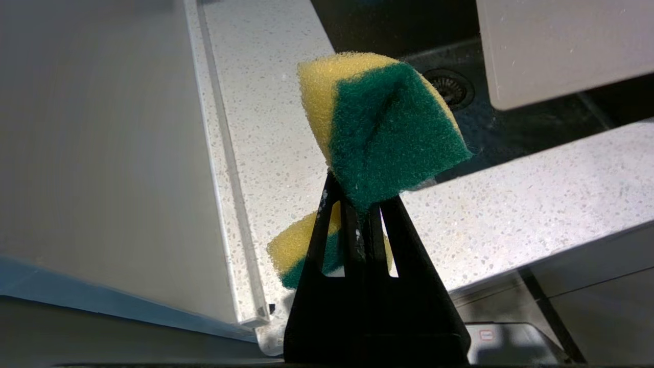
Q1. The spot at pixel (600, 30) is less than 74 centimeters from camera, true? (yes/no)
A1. yes

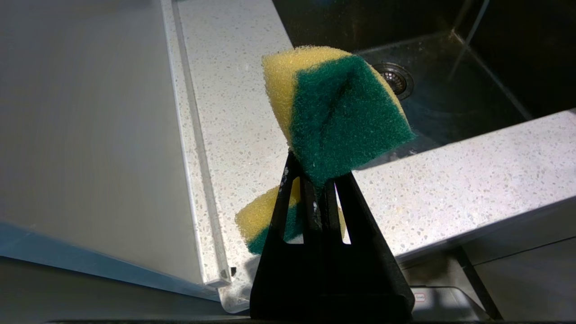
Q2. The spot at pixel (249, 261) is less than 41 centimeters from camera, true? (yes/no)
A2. yes

